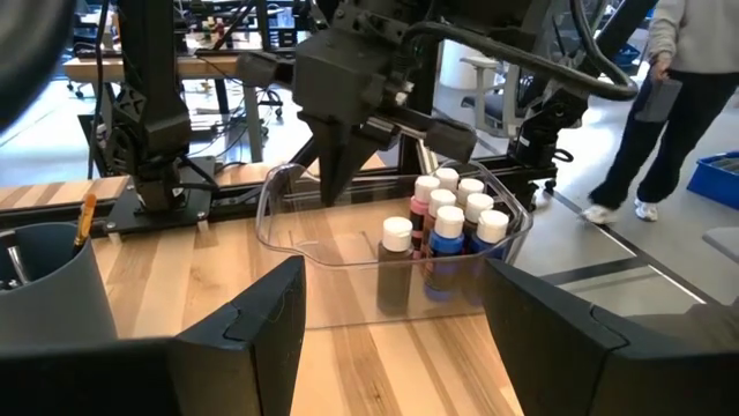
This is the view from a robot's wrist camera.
What lateral correction lines the TCP up with the white-capped paint bottles seen at (448,220)? Measure in cm.
Right: 6.1 cm

Given the gripper's current pointing direction, how far ahead of the fingertips is the white-capped paint bottles seen at (448,220)? Measure in cm.
Approx. 23.3 cm

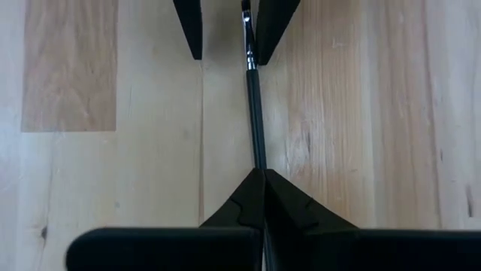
What lateral correction lines the TCP up with the handle seen at (258,153)? Measure in cm.
Left: 0.2 cm

Given the gripper's current pointing direction, how far ahead of the fingertips is the handle seen at (258,153)? Measure in cm.
Approx. 1.4 cm

